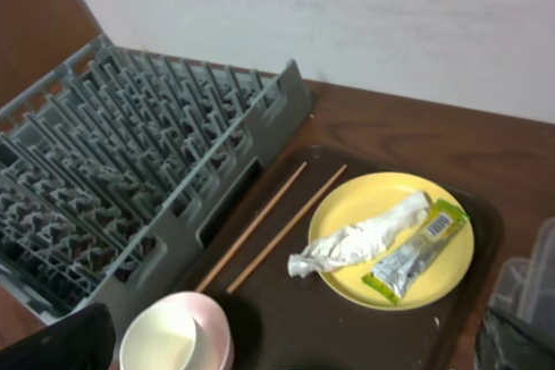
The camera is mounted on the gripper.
Q: right or left: gripper position relative to the round yellow plate seen at [373, 192] in the photo?
A: Left.
Q: Does a forward move of 500 mm leave the gripper's fingertips short of the round yellow plate seen at [373, 192]? Return a boolean.
A: False
